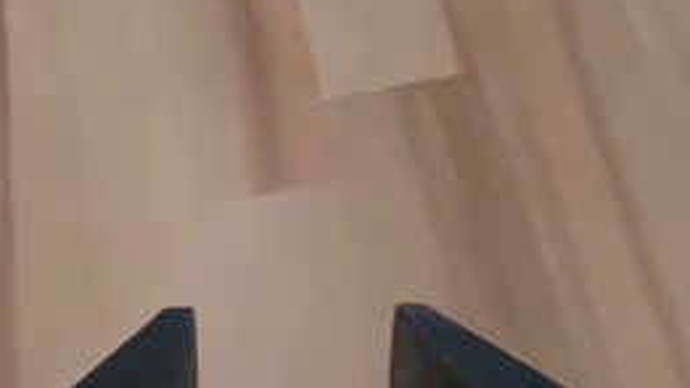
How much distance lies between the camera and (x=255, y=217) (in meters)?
0.235

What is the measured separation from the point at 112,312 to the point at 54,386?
2.4 centimetres

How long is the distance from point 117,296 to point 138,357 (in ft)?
0.479

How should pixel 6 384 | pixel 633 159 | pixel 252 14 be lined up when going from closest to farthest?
pixel 6 384 < pixel 633 159 < pixel 252 14

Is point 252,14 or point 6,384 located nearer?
point 6,384

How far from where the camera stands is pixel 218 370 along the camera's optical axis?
0.217 m

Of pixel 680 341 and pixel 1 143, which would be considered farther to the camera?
pixel 1 143

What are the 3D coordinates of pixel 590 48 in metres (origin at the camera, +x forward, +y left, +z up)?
(0.257, -0.069, 0.041)

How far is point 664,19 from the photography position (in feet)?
0.855

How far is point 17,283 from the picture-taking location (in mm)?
227

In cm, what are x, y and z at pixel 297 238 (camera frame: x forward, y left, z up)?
(23.2, 1.4, -1.2)

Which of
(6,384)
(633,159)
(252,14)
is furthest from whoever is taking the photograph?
(252,14)

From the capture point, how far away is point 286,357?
0.717ft

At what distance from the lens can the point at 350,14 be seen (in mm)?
263

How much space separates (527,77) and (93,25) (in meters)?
0.132

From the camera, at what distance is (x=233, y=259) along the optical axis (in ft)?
0.754

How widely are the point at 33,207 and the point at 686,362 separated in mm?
175

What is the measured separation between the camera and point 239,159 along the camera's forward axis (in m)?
0.243

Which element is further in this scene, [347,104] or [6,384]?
[347,104]

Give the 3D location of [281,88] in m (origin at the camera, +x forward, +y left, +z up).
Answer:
(0.252, 0.019, 0.031)

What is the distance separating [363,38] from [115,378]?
193 millimetres

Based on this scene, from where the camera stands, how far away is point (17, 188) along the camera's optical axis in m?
0.239

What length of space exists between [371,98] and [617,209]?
0.072 meters
